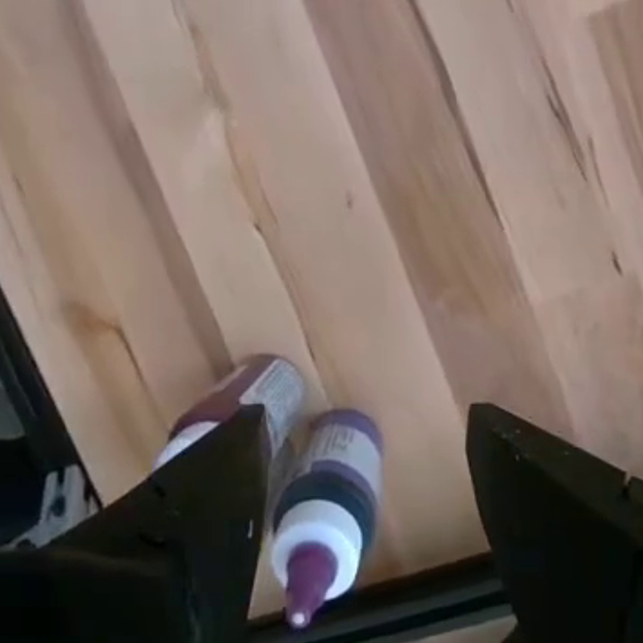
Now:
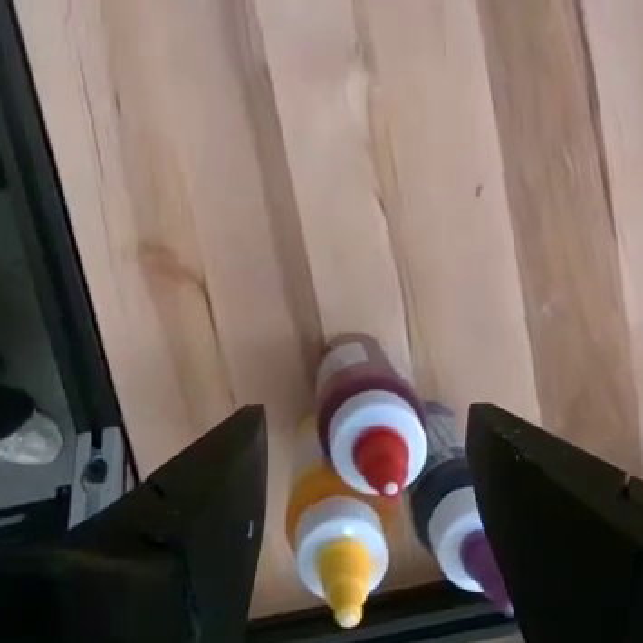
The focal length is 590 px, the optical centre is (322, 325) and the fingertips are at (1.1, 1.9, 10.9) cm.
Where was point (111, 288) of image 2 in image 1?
[47, 348]
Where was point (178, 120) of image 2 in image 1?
[70, 191]
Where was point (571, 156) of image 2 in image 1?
[436, 149]
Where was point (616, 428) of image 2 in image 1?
[543, 413]
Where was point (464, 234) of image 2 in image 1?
[344, 245]
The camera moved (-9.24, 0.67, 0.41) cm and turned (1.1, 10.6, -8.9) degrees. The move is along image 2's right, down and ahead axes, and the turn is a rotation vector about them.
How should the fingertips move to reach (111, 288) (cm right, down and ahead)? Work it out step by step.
Same point in image 1: (47, 348)
Lens distortion: small
Without the rotation = (47, 348) rotated by (-1.1, -10.6, 8.9) degrees = (-101, 306)
Parallax in x = -101 - 111 = -212 px
Pixels from centre = -101 - 322 = -423 px
Depth = (focal length * move right - pixels from centre * move ahead) / parallax = (590 * (-9.24) - (-423) * 0.41) / (-212) = (-5451.6 - (-173.43)) / (-212) = -5278.17 / (-212) = 24.9 cm
Right of the camera = (x - centre x) * depth / focal length = (111 - 322) * 24.9 / 590 = -8.9 cm
Down from the camera = (y - centre y) * depth / focal length = (288 - 325) * 24.9 / 590 = -1.6 cm
From the fingertips = (right, down, depth) - fingertips = (-8.9, -1.6, 24.9) - (1.1, 1.9, 10.9) = (-10.0, -3.5, 14.0) cm
Would closing now pinch that exact spot? no
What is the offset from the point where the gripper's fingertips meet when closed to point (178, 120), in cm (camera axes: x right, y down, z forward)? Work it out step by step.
Same point in image 1: (70, 191)
Lens distortion: small
Without the rotation = (70, 191) rotated by (-1.1, -10.6, 8.9) degrees = (-43, 140)
Parallax in x = -43 - 178 = -221 px
Pixels from centre = -43 - 322 = -365 px
Depth = (focal length * move right - pixels from centre * move ahead) / parallax = (590 * (-9.24) - (-365) * 0.41) / (-221) = (-5451.6 - (-149.65)) / (-221) = -5301.95 / (-221) = 24.0 cm
Right of the camera = (x - centre x) * depth / focal length = (178 - 322) * 24.0 / 590 = -5.9 cm
Down from the camera = (y - centre y) * depth / focal length = (120 - 325) * 24.0 / 590 = -8.3 cm
From the fingertips = (right, down, depth) - fingertips = (-5.9, -8.3, 24.0) - (1.1, 1.9, 10.9) = (-7.0, -10.2, 13.1) cm
Would closing now pinch that exact spot? no
